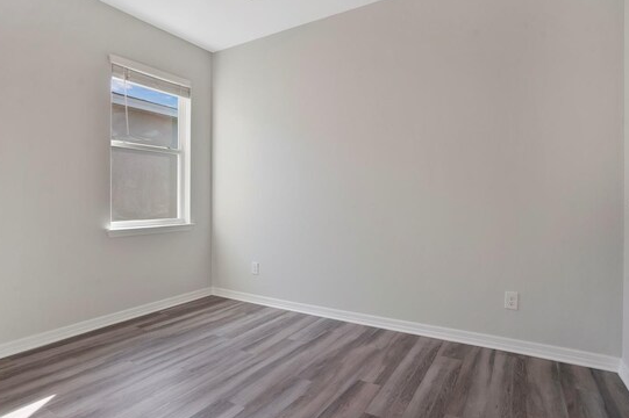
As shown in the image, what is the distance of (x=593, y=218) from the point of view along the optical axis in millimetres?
2338

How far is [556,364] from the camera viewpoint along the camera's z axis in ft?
7.82

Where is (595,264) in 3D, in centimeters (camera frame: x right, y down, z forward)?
(176, 34, 234)

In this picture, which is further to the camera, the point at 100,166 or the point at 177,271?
the point at 177,271

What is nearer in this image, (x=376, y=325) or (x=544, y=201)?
(x=544, y=201)

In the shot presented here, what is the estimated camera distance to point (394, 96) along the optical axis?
9.63ft

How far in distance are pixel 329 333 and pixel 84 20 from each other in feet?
10.3

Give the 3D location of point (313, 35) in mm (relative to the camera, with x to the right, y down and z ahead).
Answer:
(-15, -1595, 3286)

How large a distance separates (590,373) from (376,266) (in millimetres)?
1483

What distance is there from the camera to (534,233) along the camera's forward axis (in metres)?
2.50

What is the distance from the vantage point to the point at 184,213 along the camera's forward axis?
3.72m

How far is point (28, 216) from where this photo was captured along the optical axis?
8.01 feet

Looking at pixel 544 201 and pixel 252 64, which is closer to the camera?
pixel 544 201

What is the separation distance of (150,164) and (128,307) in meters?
1.32

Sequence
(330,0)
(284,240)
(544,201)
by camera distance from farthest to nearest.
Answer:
(284,240), (330,0), (544,201)

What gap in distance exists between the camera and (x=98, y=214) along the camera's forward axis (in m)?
2.88

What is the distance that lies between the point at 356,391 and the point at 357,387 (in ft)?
0.17

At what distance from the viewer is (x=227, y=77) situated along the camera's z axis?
3.83 m

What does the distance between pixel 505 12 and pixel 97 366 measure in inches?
141

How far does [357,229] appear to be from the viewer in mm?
3116

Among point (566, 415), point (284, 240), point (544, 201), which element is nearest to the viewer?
point (566, 415)

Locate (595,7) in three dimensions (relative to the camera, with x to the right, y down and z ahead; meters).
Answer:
(1.75, -1.26, 2.31)

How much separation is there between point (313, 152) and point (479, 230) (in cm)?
153
